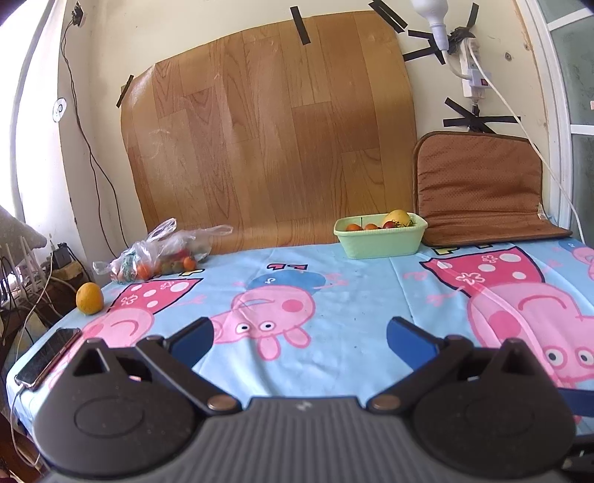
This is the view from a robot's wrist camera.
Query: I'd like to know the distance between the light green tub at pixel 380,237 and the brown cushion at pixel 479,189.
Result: ~0.317 meters.
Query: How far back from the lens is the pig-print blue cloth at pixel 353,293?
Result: ~0.376 meters.
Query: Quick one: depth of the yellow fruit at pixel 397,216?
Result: ~0.537 meters.
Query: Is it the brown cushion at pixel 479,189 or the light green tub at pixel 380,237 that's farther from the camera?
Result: The brown cushion.
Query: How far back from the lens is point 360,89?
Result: ~0.506 meters.
